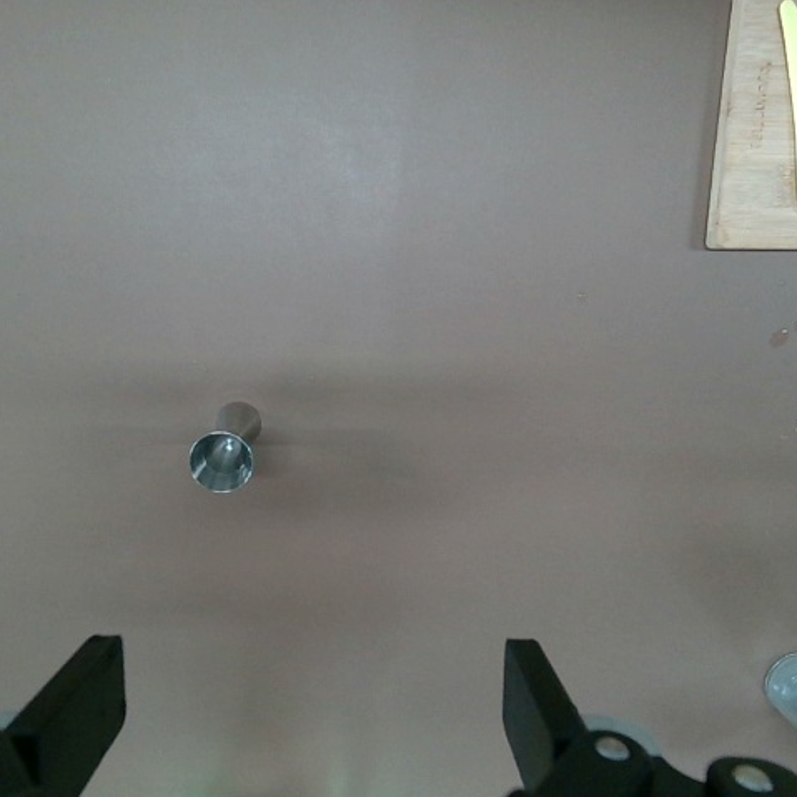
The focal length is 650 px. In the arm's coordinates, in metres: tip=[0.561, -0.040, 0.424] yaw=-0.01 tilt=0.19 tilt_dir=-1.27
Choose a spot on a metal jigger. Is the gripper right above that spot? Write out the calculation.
Metal jigger: pixel (222, 456)
Going straight down, the gripper lands at: (317, 349)
Error right in the image ≈ -0.076 m
Error up in the image ≈ -0.065 m
Image right, in the arm's axes = (cos(yaw), sin(yaw)) = (cos(-0.01), sin(-0.01)) = (1.000, -0.010)
Image up, in the arm's axes = (-sin(yaw), cos(yaw)) = (0.010, 1.000)
Move = error right × image right + error up × image up = -0.076 × (1.000, -0.010) + (-0.065) × (0.010, 1.000) = (-0.077, -0.064) m
New position = tip + move = (0.561, -0.040) + (-0.077, -0.064) = (0.484, -0.104) m
Length of the move = √((-0.077)² + (-0.064)²) = 0.100 m
Lined up (within 0.02 m)? 0.100 ≥ 0.02, so no
